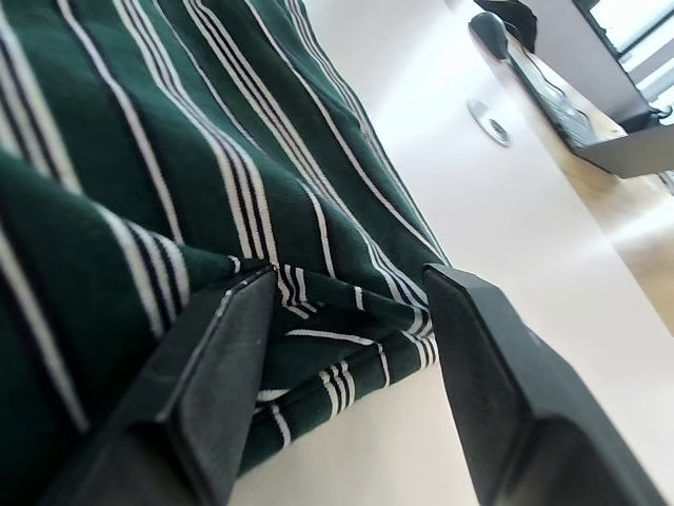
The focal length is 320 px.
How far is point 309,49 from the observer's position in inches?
6.82

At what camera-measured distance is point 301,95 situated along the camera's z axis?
0.477 feet

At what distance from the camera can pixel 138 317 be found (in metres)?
0.070

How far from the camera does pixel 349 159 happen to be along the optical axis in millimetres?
146

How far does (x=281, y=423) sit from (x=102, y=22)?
0.139 meters

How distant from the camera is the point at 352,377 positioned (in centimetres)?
9.5

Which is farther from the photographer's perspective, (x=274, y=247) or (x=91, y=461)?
(x=274, y=247)

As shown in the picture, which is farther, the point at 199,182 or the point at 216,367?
the point at 199,182

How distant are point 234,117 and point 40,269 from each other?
88 millimetres

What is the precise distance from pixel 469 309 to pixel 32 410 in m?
0.089

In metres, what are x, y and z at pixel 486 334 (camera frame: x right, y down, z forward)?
(0.028, 0.013, 0.062)

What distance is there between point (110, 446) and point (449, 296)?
73 mm

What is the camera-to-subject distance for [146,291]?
0.071 metres

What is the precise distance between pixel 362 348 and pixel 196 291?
0.170 ft

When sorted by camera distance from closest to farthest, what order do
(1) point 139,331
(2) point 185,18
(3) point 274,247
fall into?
(1) point 139,331, (3) point 274,247, (2) point 185,18

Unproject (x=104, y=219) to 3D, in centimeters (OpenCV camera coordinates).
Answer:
(-5.2, -1.0, 7.0)

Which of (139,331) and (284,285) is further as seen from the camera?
(284,285)

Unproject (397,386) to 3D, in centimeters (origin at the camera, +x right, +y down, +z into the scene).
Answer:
(1.8, 3.9, 10.4)

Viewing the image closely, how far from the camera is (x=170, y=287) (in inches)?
2.94

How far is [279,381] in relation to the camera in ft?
0.298

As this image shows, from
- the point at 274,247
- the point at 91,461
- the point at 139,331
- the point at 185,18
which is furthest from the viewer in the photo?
the point at 185,18

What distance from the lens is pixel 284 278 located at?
10.0cm

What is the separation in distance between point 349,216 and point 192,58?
90 mm
